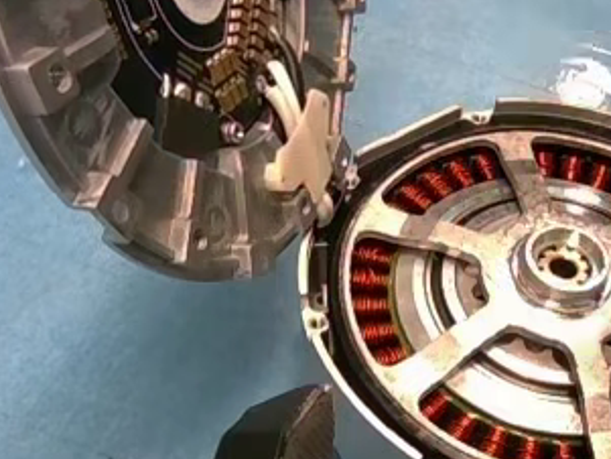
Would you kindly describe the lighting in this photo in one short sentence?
The scene is brightly lit, with shiny reflections on some of the metal and the blue surface.

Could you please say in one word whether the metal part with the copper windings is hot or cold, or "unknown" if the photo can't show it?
Unknown

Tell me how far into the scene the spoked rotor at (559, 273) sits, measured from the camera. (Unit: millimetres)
about 146 millimetres

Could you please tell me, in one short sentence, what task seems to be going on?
An electric motor seems to be in the middle of being assembled or taken apart.

